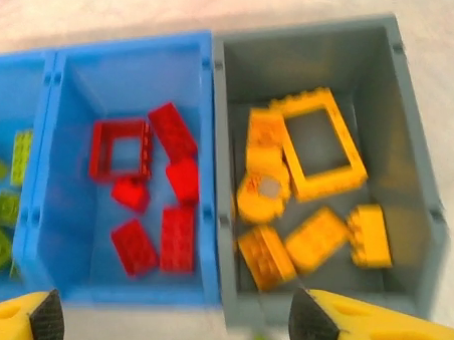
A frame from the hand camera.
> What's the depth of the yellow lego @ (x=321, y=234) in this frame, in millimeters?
About 362 millimeters from the camera.
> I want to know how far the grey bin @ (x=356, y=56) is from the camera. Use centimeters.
About 35.9 centimeters.
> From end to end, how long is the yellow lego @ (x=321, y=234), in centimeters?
Around 5.9 centimeters, longest side.
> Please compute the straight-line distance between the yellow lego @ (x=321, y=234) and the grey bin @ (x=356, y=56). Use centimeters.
Around 16.6 centimeters.
